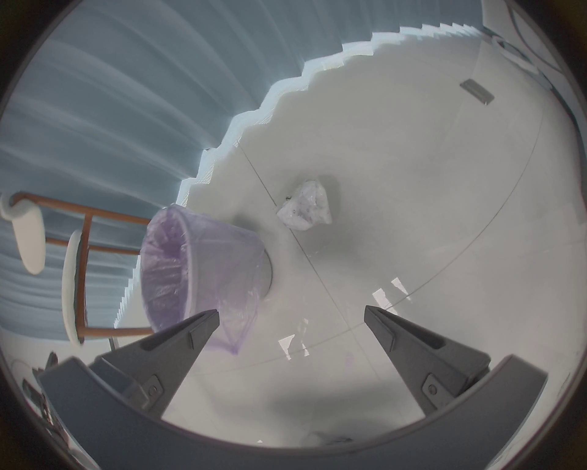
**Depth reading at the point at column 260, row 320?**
387 millimetres.

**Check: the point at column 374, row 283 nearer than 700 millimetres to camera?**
Yes.

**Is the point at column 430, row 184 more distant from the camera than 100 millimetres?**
Yes.

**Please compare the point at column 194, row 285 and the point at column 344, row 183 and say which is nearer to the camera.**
The point at column 194, row 285.

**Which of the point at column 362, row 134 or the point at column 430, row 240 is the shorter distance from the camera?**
The point at column 430, row 240.

